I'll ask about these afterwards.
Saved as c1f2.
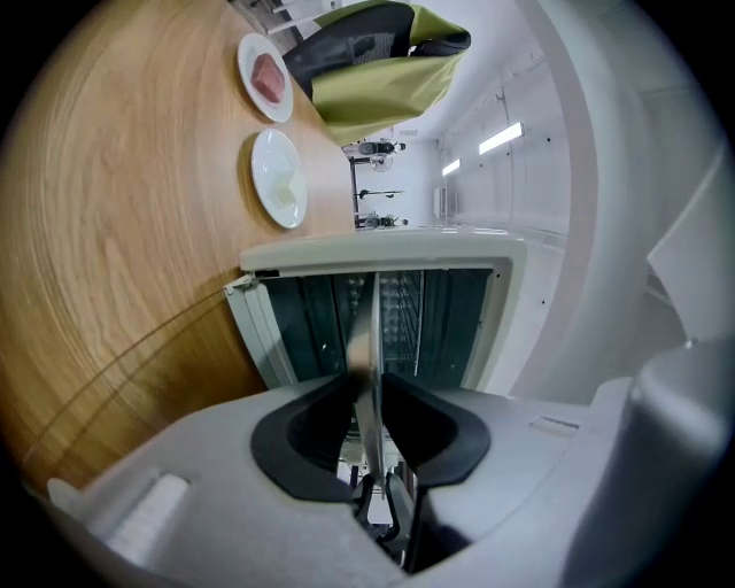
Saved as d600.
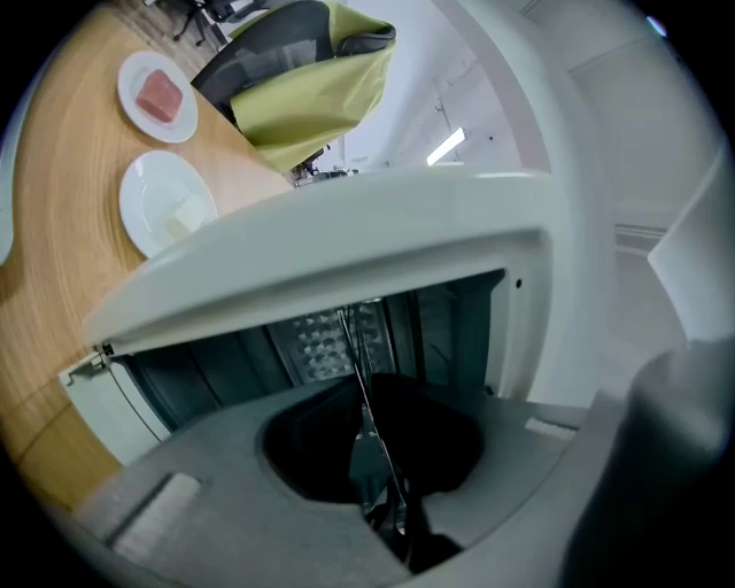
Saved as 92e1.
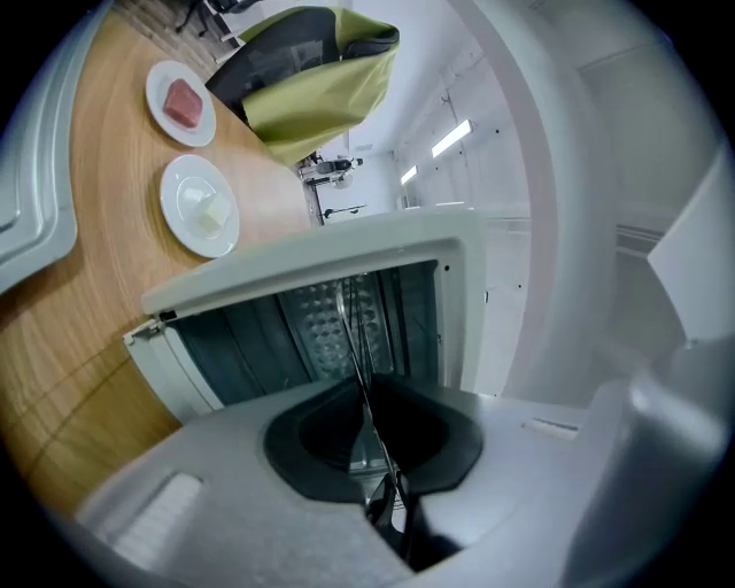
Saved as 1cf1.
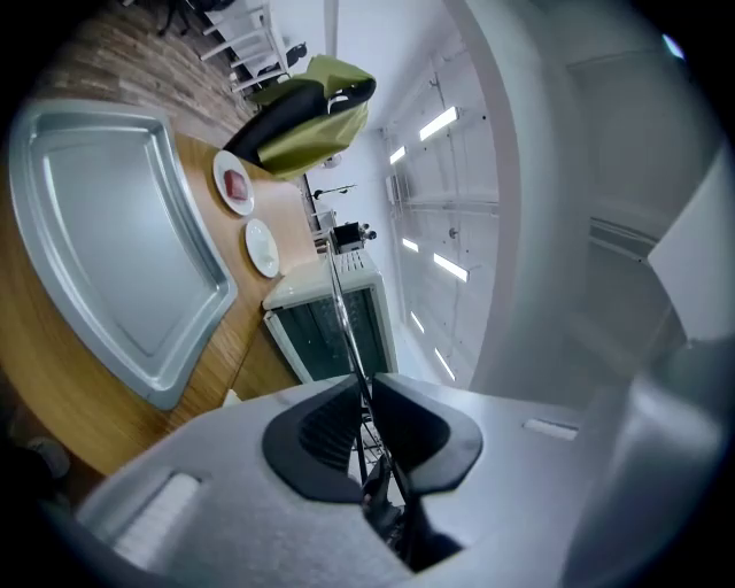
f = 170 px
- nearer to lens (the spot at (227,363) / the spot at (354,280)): the spot at (227,363)
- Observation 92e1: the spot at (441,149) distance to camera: 243 cm
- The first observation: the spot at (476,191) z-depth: 347 cm
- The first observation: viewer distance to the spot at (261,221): 20 cm
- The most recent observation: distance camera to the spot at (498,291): 131 cm
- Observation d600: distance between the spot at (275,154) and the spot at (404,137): 479 cm
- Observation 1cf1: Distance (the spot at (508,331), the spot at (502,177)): 132 cm
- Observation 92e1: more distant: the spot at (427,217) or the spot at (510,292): the spot at (510,292)
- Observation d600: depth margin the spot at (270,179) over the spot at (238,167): 19 cm
